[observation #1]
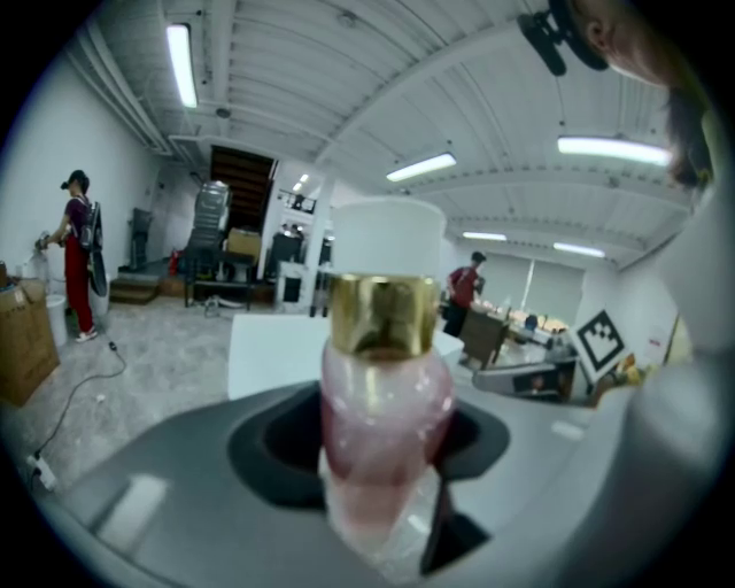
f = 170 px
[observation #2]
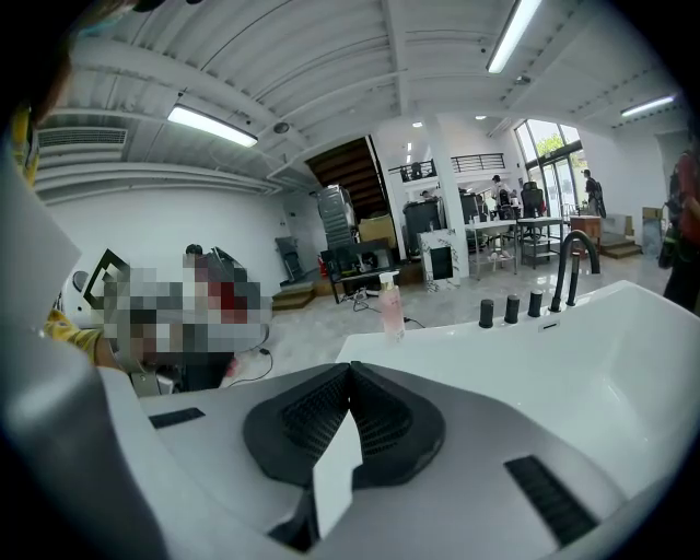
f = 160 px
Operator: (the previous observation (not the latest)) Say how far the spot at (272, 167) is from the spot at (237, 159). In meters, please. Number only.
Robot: 0.75
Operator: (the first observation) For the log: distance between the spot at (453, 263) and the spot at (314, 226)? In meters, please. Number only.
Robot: 5.01
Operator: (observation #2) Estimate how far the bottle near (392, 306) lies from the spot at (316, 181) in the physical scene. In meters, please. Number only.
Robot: 4.57
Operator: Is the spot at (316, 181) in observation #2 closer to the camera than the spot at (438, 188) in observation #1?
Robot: nope
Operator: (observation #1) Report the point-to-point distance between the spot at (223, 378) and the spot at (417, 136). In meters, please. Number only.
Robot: 3.33
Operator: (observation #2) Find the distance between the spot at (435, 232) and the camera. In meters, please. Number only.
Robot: 1.90
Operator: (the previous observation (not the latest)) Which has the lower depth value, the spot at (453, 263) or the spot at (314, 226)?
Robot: spot at (314, 226)
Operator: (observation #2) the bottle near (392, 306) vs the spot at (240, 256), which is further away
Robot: spot at (240, 256)
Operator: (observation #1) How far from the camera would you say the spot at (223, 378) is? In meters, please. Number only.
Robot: 0.99
